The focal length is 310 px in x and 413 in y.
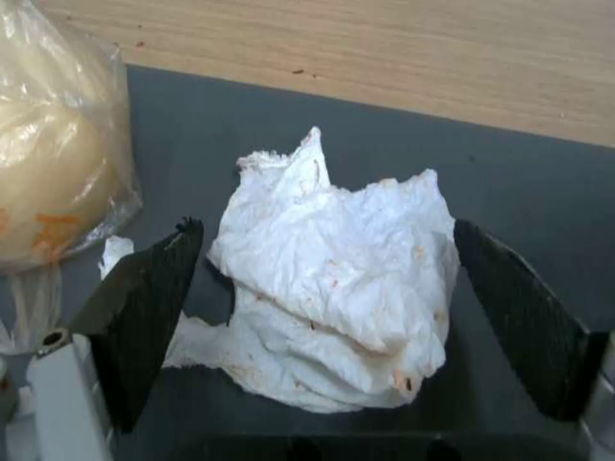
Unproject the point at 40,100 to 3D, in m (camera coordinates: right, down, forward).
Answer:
(-0.089, -0.033, 0.102)

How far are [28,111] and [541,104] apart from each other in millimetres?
288

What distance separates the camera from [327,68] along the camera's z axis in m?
0.20

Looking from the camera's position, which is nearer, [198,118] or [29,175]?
[29,175]

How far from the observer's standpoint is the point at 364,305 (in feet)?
0.32

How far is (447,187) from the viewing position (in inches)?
6.06

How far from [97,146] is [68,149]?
0.01 m

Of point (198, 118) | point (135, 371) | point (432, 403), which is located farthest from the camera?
point (198, 118)

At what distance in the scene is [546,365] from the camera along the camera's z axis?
0.271ft

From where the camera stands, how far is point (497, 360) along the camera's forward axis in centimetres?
12.2

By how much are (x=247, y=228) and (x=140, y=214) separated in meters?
0.05

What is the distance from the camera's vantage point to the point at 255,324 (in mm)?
104

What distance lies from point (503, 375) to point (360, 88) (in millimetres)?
143

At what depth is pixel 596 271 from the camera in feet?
0.48

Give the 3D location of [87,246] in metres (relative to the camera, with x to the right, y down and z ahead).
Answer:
(-0.084, 0.004, 0.118)

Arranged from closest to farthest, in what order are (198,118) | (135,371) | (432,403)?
(135,371)
(432,403)
(198,118)

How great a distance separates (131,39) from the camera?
0.19m

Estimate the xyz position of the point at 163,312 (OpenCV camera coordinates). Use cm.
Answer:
(-4.4, 1.8, 9.4)

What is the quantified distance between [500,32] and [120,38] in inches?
11.80

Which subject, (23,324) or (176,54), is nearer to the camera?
(23,324)

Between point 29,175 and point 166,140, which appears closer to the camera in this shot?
point 29,175

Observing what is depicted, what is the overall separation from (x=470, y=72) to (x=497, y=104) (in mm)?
30

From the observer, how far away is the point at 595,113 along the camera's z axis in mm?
231
